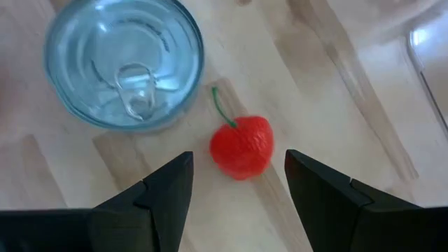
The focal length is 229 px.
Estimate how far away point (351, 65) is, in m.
0.176
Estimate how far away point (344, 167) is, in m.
0.167
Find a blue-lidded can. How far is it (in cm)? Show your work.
Position in the image: (124, 66)
Opposite edges: (45, 65), (203, 65)
Apparent span = 203 − 45 = 158 px
Real span ≈ 8.4 cm
Depth = focal length × real span ÷ apparent span = 229 × 8.4 ÷ 158 = 12.2 cm
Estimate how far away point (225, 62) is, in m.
0.165
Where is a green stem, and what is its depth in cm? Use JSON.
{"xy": [219, 108], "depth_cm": 16.0}
